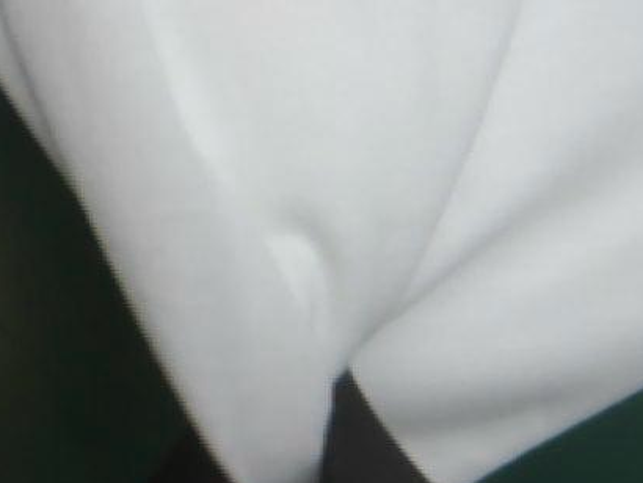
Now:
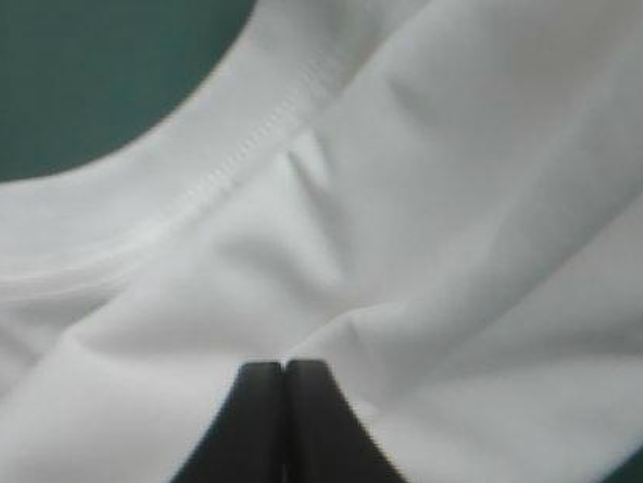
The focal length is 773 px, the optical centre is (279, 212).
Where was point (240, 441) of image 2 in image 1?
on the gripper
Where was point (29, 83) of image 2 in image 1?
out of view
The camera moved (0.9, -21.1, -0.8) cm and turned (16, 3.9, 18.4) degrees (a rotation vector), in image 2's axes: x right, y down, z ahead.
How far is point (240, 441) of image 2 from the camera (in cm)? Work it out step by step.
Same point in image 1: it moves with the camera, so can't triangulate
Estimated depth ≈ 9.1 cm
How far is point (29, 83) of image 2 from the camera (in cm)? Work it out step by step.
Same point in image 1: out of view, so can't triangulate
Estimated depth ≈ 19.3 cm
